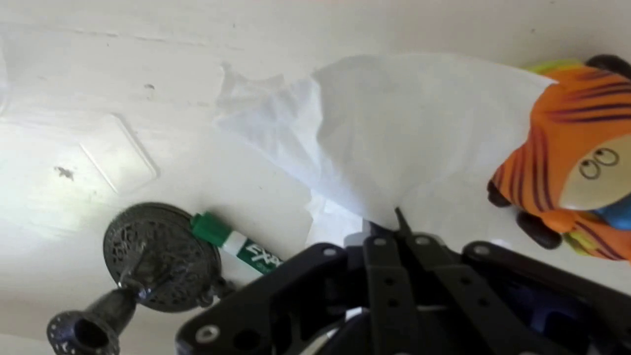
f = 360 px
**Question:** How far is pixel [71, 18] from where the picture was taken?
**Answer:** Roughly 229 millimeters

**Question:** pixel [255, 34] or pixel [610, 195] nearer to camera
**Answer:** Pixel [610, 195]

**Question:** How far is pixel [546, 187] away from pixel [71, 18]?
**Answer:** Roughly 294 millimeters

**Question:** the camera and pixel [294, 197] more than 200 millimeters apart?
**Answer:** Yes

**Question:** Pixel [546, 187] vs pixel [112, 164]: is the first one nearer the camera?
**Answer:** Yes

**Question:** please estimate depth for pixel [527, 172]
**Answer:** Roughly 183 millimeters

